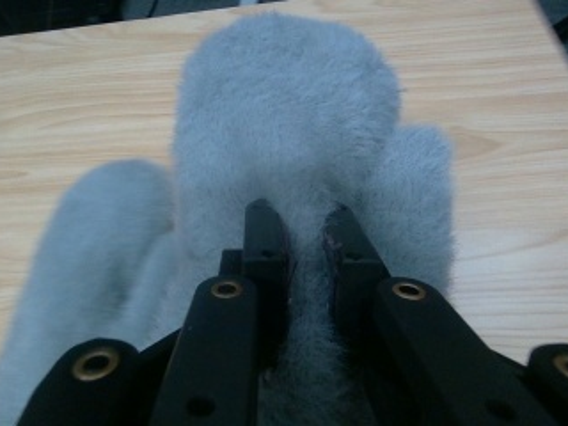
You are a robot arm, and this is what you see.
1. Find the distance between the spot at (36,254) and the flat mitten seen at (94,240). (in m) Use a full sentence.
Between the spot at (36,254) and the flat mitten seen at (94,240), the distance is 0.036 m.
2. In this picture, how far from the camera is the flat mitten seen at (94,240), in m? Use a full sentence.
From where the picture was taken, the flat mitten seen at (94,240) is about 0.209 m away.
3. So how far away from us is the spot at (325,164) in this picture, in m? Use a full sentence.
Relative to the camera, the spot at (325,164) sits at a depth of 0.098 m.
4. Need depth of the spot at (149,73) from the camera. (in m) Use a full sentence.
The range from the camera to the spot at (149,73) is 0.325 m.
5. Ranking the spot at (295,386) and the spot at (87,160) by distance from the camera, which comes out farther? Use a full sentence.
Given the spot at (295,386) and the spot at (87,160), the farther one from the lens is the spot at (87,160).
6. The spot at (355,355) and the spot at (36,254): which of them is farther from the lens? Use a full sentence.
Of the two, the spot at (355,355) and the spot at (36,254), the farther is the spot at (36,254).
7. Camera-to-spot at (78,32) range, in m? Use a full sentence.
In this image, the depth of the spot at (78,32) is roughly 0.374 m.
